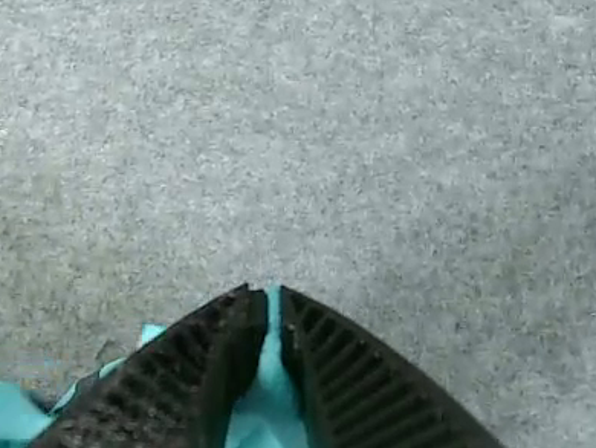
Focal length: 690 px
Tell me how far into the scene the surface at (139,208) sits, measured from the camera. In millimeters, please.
It's roughly 359 mm from the lens.
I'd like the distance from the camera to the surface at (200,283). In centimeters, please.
It's 34.5 cm away.
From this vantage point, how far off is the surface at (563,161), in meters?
About 0.307 m.
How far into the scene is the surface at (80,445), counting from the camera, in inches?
Around 3.6 in.
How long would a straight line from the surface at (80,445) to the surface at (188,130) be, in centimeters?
roughly 27.9 cm
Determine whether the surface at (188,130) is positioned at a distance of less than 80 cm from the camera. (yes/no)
yes
